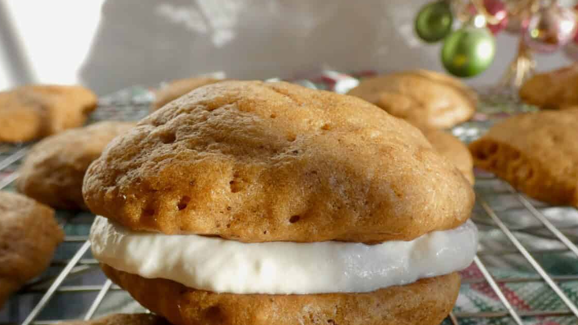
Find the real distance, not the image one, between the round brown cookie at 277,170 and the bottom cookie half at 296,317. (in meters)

0.029

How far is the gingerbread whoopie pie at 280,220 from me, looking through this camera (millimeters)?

121

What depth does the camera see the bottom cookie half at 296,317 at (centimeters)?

12.5

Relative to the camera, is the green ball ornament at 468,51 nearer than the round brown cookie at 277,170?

No.

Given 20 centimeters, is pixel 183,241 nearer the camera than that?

Yes.

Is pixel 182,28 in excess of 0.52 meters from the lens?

No.

